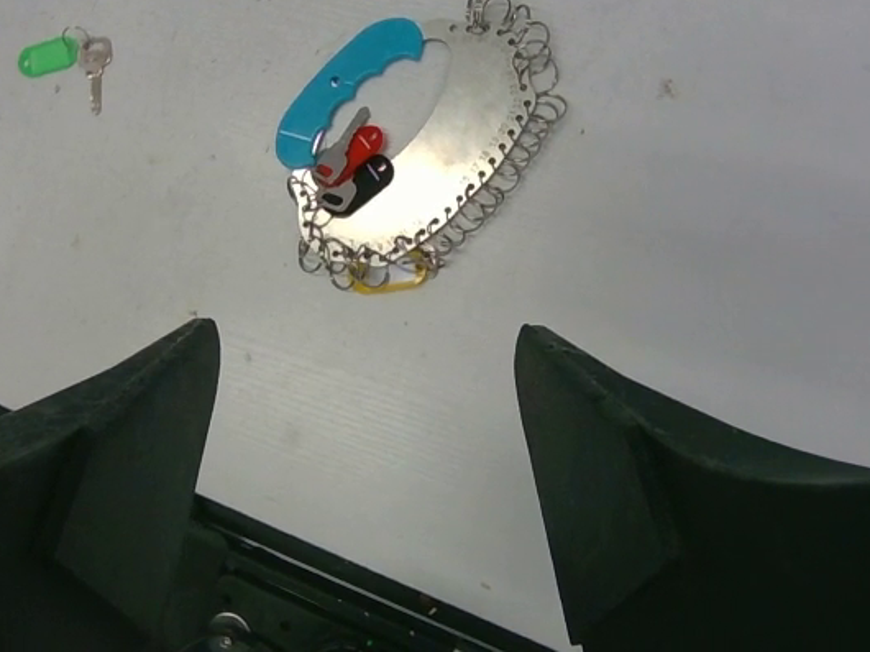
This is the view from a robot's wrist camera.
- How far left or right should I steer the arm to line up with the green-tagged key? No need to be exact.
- 22 centimetres left
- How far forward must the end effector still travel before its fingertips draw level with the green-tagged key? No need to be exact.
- around 32 centimetres
